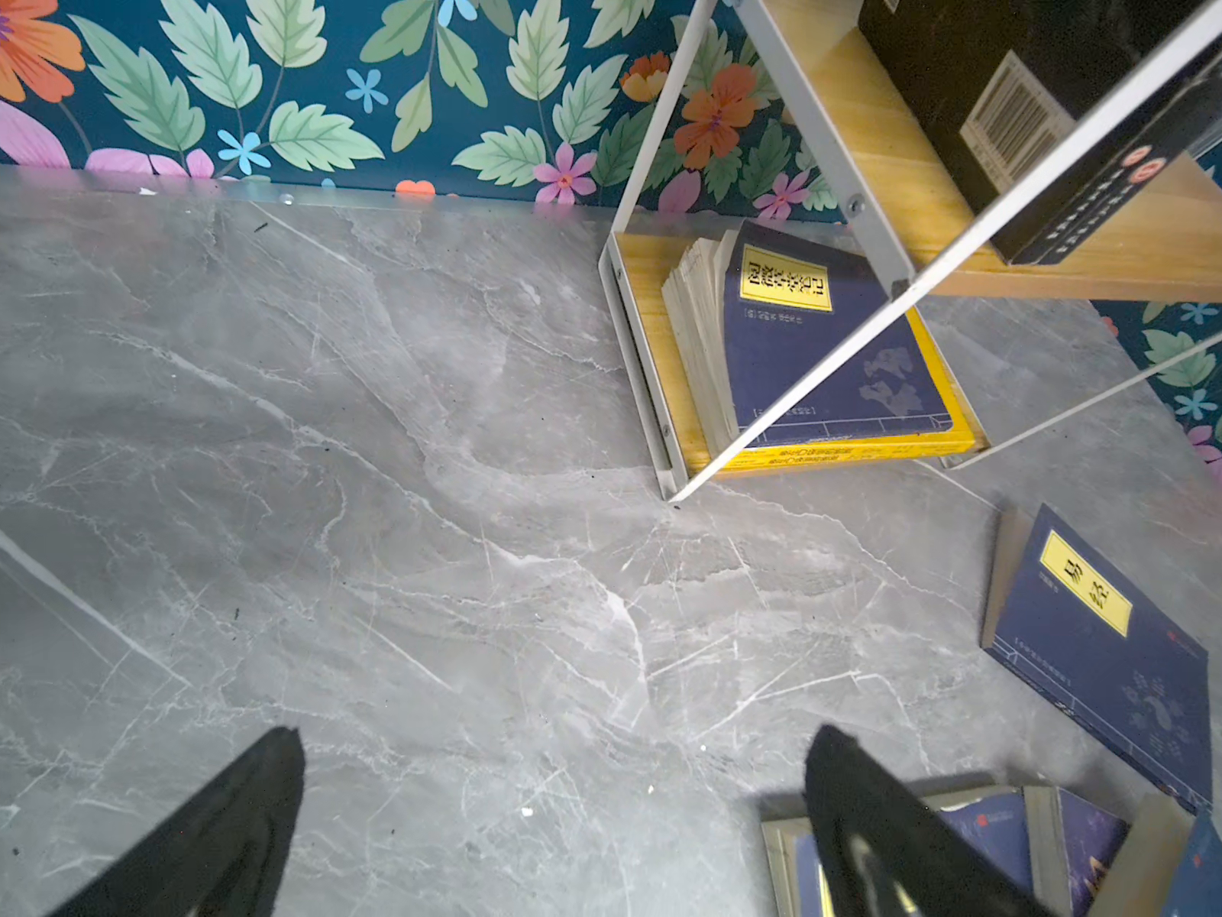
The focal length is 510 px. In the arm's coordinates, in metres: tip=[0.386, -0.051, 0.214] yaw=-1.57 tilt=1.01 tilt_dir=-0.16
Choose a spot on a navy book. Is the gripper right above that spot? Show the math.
Navy book: pixel (803, 291)
Where the gripper would land: (456, 775)
Error right in the image ≈ 0.201 m
Error up in the image ≈ 0.268 m
Image right, in the arm's axes = (cos(yaw), sin(yaw)) = (cos(-1.57), sin(-1.57)) = (0.001, -1.000)
Image up, in the arm's axes = (-sin(yaw), cos(yaw)) = (1.000, 0.001)
Move = error right · image right + error up · image up = 0.201 · (0.001, -1.000) + 0.268 · (1.000, 0.001) = (0.268, -0.201) m
Target = tip + move = (0.386, -0.051) + (0.268, -0.201) = (0.654, -0.252) m
Length of the move = √(0.268² + (-0.201)²) = 0.335 m
Lined up (within 0.02 m)? 0.335 ≥ 0.02, so no
